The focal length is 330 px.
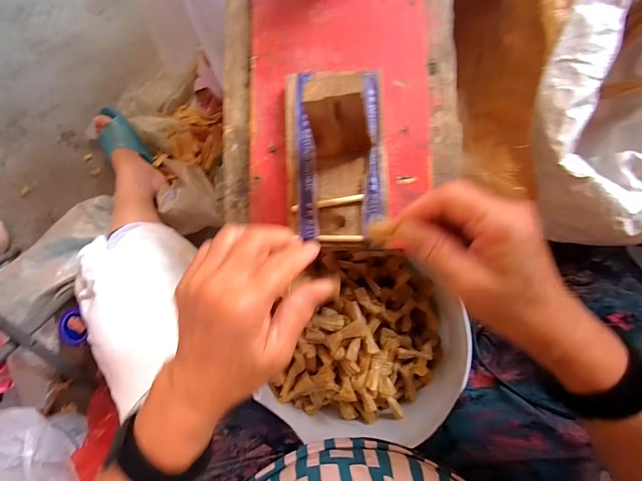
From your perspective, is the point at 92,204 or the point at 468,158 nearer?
the point at 468,158

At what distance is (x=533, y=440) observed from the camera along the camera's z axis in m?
0.36

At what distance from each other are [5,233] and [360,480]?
1.00 meters

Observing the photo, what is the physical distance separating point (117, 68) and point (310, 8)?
29.89 inches

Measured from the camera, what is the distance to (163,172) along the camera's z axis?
753 mm

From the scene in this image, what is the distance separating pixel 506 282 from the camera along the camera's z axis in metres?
0.20

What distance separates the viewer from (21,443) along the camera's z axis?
1.734ft

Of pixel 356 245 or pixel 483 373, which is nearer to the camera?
pixel 356 245

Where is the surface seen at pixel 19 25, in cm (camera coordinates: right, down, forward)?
(-80.2, -57.0, 84.0)

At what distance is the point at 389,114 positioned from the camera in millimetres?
311

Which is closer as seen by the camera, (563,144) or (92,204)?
(563,144)

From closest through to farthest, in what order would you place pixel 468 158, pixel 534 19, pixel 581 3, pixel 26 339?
pixel 581 3 < pixel 534 19 < pixel 468 158 < pixel 26 339

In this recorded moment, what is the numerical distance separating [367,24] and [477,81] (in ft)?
0.68

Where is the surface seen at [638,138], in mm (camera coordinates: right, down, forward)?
(367, -118, 399)

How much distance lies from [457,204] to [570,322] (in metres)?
0.10

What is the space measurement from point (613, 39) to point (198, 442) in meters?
0.44

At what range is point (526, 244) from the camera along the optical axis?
7.71 inches

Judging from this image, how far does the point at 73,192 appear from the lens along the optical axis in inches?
30.69

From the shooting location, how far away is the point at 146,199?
68.0 cm

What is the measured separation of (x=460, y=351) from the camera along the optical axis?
42.6cm

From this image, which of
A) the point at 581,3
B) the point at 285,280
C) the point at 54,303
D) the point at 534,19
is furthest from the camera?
the point at 54,303

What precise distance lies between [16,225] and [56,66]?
0.43 metres

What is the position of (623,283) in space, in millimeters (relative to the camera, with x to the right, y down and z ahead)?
(343, 49, 395)
